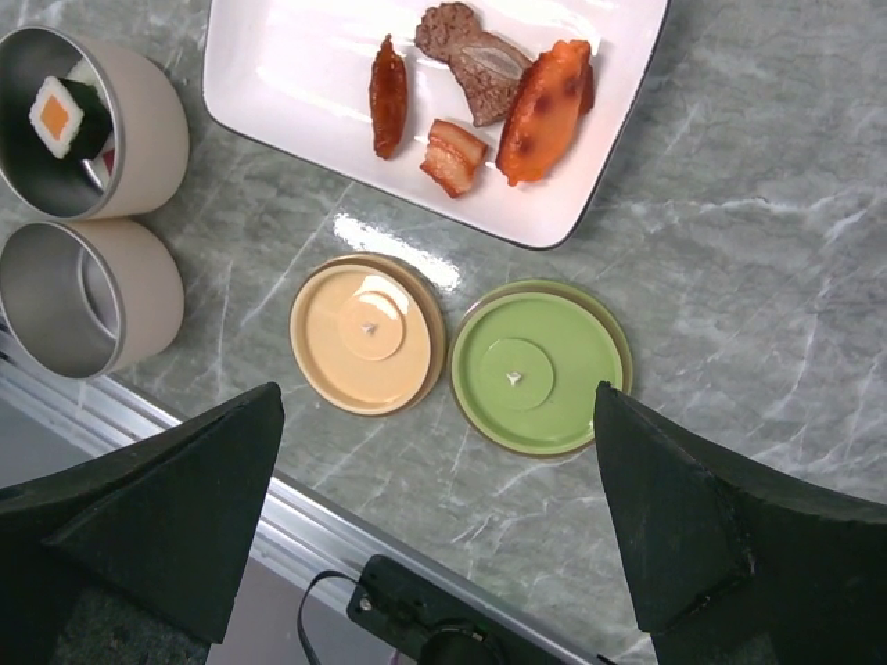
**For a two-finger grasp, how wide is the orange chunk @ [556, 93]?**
I'd estimate 3.3 cm.

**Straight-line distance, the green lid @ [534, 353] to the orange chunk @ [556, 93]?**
My estimate is 14.7 cm.

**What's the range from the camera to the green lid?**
It's roughly 33.5 cm from the lens.

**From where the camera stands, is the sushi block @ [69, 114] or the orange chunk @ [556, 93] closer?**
It looks like the orange chunk is nearer.

